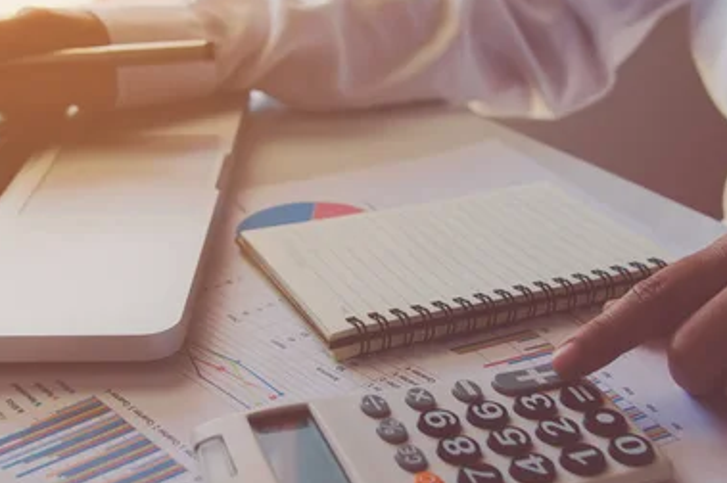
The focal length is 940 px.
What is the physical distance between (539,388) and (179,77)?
0.42 metres

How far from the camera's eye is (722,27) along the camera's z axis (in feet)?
2.36

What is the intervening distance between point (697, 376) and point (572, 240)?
0.12 m

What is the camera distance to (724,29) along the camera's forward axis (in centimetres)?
71

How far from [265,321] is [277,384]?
0.05 m

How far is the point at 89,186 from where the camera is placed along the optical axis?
54cm

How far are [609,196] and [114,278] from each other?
1.00 ft

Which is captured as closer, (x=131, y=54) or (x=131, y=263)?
(x=131, y=263)

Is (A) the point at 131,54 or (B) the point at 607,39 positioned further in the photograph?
(B) the point at 607,39

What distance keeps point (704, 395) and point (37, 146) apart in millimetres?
430

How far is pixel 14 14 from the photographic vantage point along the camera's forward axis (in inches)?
25.4

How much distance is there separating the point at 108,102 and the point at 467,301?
13.9 inches

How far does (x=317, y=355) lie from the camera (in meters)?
0.40

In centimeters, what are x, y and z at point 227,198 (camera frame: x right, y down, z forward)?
(-8, -3, 57)

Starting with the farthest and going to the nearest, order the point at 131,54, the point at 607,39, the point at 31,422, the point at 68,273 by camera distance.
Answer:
the point at 607,39 > the point at 131,54 > the point at 68,273 > the point at 31,422

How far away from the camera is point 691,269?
378mm

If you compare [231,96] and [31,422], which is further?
[231,96]

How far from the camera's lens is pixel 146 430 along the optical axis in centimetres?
36

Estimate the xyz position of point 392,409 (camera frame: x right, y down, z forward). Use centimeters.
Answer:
(1, 6, 34)

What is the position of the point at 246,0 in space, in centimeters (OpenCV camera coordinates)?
(-9, -18, 72)

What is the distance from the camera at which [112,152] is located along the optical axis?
606mm

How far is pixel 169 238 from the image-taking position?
47 centimetres

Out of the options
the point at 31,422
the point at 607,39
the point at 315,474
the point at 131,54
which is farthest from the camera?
the point at 607,39
